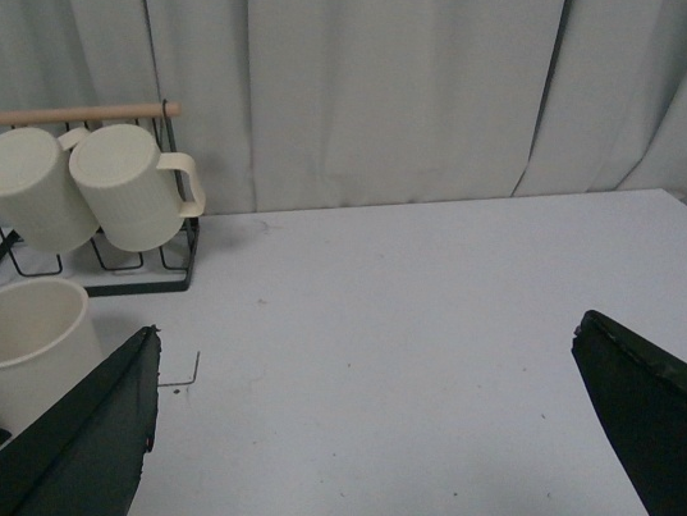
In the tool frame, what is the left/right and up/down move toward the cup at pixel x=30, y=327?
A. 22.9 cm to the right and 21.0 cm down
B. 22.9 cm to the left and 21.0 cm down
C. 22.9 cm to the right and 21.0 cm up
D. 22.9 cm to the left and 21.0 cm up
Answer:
B.
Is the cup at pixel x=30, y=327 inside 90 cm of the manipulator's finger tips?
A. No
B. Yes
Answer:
B.
